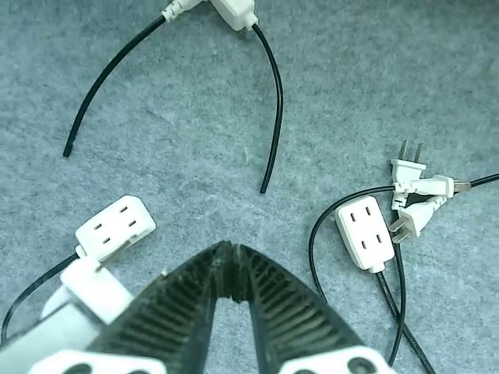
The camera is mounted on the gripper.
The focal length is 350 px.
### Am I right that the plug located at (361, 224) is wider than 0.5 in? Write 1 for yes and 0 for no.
1

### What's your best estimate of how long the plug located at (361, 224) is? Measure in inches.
Somewhere around 2.3 in.

